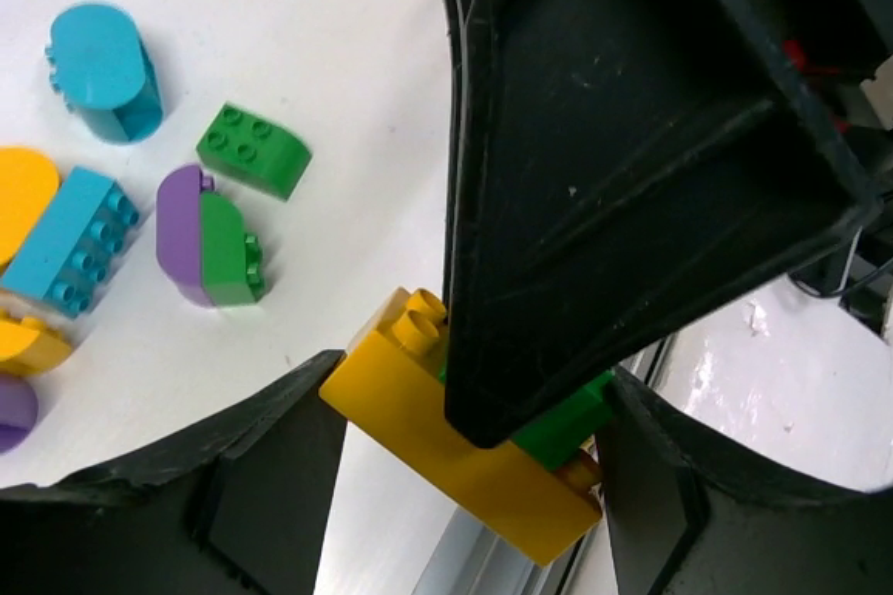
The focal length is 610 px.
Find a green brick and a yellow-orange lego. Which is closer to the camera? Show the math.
Green brick: at (241, 146), depth ≈ 30.6 cm
Yellow-orange lego: at (33, 346), depth ≈ 25.2 cm
Comparison: 25.2 < 30.6
Closer: yellow-orange lego
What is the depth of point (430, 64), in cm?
37.3
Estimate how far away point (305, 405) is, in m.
0.115
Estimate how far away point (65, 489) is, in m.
0.066
